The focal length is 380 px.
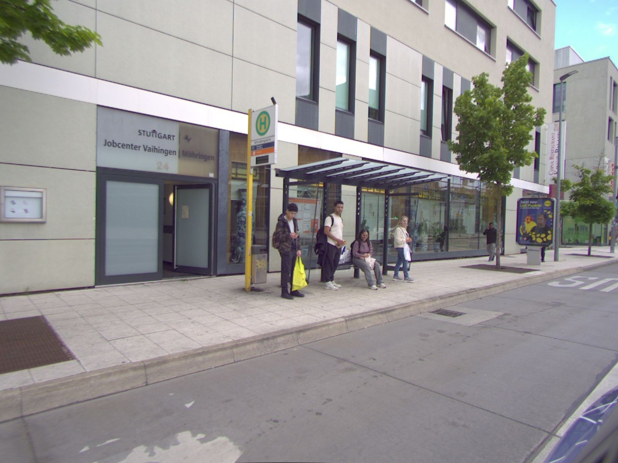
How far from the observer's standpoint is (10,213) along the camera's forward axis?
612cm

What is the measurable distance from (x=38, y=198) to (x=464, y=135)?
41.3ft

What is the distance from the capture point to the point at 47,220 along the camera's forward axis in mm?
6478

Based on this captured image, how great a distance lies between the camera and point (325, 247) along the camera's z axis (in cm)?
786

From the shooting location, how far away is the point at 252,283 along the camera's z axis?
735cm

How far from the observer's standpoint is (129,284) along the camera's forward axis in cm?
750

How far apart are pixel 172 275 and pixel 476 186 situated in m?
15.0

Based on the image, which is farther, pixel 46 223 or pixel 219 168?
pixel 219 168

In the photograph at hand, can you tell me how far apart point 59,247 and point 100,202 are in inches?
41.6

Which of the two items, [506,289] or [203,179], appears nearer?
[203,179]

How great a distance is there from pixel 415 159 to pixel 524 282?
5685 millimetres

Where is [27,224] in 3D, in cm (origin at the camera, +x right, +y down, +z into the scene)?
(-485, -11, 630)

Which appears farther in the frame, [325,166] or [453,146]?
[453,146]

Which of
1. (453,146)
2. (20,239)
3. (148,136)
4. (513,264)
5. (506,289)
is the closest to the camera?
(20,239)

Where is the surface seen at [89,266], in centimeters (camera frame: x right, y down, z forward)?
(-414, 63, 697)

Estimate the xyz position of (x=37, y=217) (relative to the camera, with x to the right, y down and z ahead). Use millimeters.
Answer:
(-4734, -237, 6380)

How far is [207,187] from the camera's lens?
8785 mm

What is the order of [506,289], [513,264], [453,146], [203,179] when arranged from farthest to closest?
[453,146] → [513,264] → [506,289] → [203,179]

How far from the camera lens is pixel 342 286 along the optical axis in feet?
27.1

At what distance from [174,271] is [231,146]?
129 inches

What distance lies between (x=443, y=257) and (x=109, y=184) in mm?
13300

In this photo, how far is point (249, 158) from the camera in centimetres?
724

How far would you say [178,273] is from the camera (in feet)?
29.6
